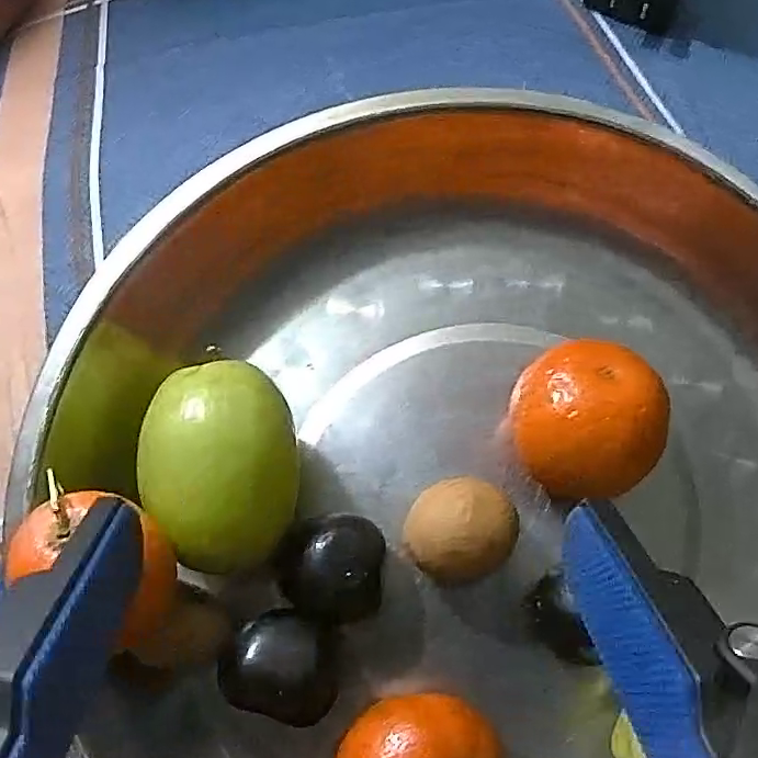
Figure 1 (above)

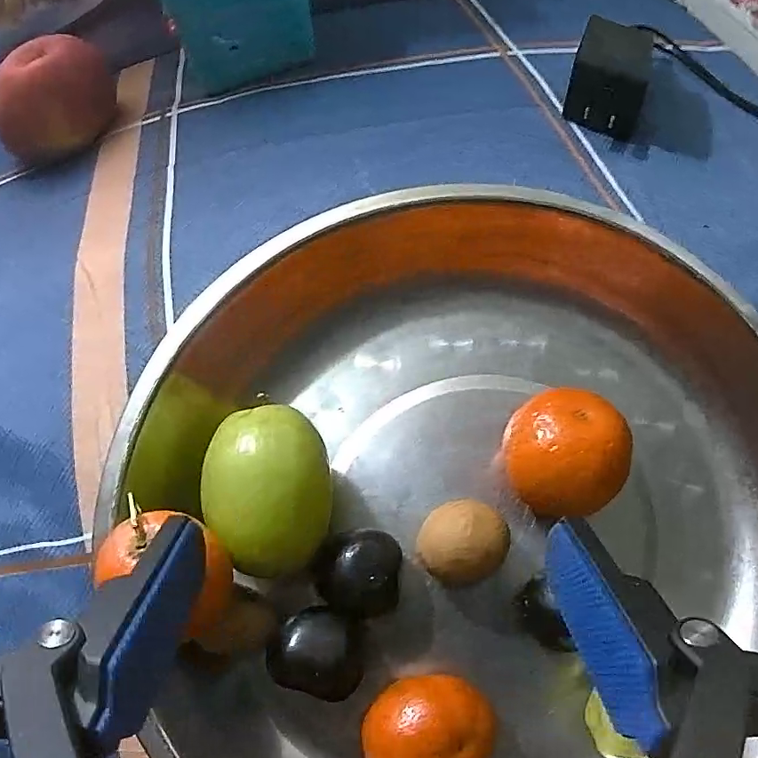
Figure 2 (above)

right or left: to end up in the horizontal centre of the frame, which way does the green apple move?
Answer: Right.
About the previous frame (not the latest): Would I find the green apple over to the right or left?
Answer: Left.
